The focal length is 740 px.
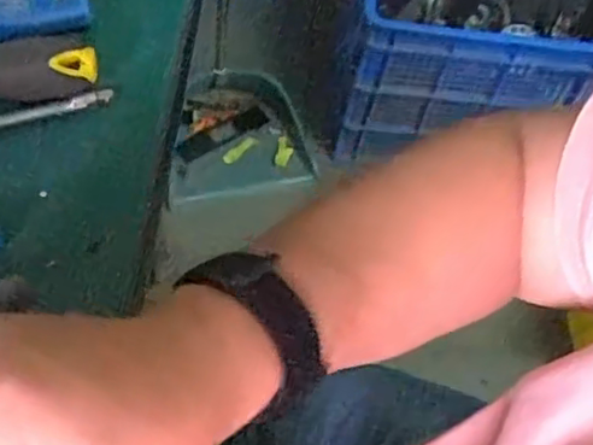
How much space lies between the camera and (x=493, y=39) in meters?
1.256

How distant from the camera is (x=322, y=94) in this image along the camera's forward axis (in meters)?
1.654

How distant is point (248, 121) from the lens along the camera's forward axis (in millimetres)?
1520

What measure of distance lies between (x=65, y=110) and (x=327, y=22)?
4.038ft

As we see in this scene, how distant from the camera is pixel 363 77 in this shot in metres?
1.303

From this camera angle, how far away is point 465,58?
128.0cm

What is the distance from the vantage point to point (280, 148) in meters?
1.450

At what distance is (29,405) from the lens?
198mm

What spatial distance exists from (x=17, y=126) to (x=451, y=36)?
3.141 ft

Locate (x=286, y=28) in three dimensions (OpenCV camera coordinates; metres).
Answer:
(-0.030, -0.404, 1.587)

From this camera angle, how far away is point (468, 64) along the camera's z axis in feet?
4.249

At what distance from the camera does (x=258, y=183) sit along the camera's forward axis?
142.4 centimetres

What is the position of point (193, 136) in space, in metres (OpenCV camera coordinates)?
(-0.212, -0.170, 1.486)

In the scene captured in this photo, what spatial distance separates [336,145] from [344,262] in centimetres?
127.3

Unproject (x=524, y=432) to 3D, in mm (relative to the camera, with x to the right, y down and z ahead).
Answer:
(90, 85, 309)

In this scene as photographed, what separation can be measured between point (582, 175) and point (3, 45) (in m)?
0.303
